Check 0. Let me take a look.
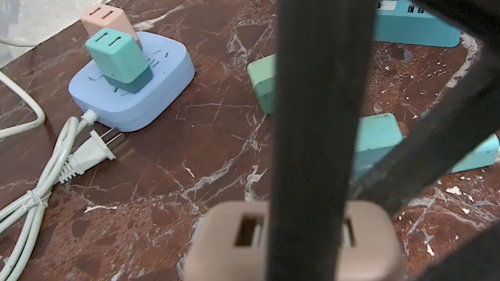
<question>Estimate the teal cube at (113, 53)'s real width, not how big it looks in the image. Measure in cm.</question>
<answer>About 4.2 cm</answer>
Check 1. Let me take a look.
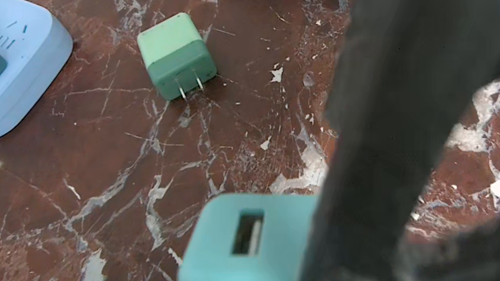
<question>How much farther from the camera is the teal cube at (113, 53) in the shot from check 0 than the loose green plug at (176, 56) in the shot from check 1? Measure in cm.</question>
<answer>6.4 cm</answer>
